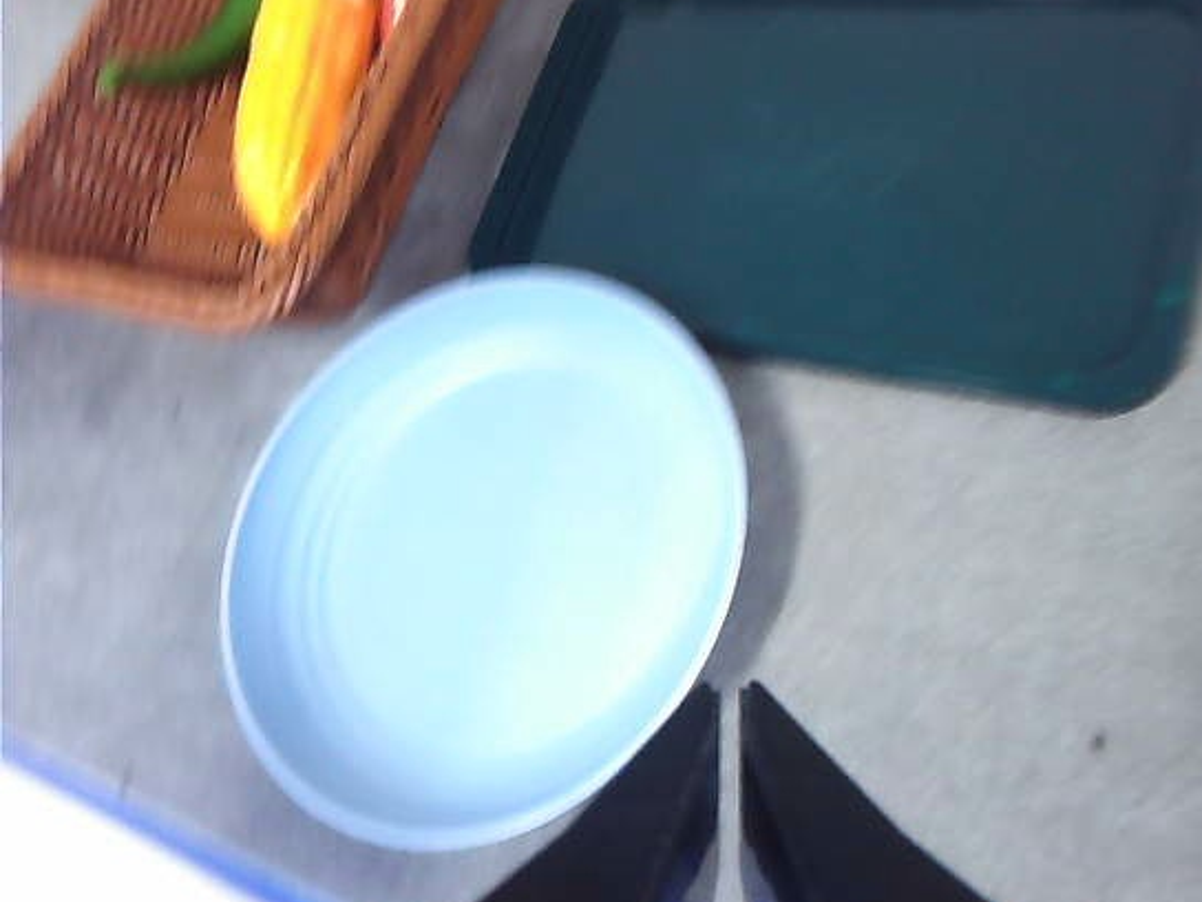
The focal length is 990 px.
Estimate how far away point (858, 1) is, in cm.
37.7
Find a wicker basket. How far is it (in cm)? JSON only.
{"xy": [120, 215], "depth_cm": 46.4}
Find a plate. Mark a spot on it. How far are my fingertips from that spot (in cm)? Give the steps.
Where the fingertips would meet: at (732, 711), depth ~ 12.3 cm
Plate: at (482, 551), depth ~ 35.9 cm
Forward = object depth - fingertip depth = 35.9 - 12.3 = 23.6 cm
Right of the fingertips ~ -8.8 cm
Down from the fingertips ~ -0.1 cm
Straight-line distance = sqrt(forward**2 + right**2 + down**2) = sqrt(23.6**2 + (-8.8)**2 + (-0.1)**2) = 25.2 cm
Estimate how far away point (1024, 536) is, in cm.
29.8
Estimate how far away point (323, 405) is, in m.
0.38
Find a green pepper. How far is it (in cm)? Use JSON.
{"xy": [224, 38], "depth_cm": 45.4}
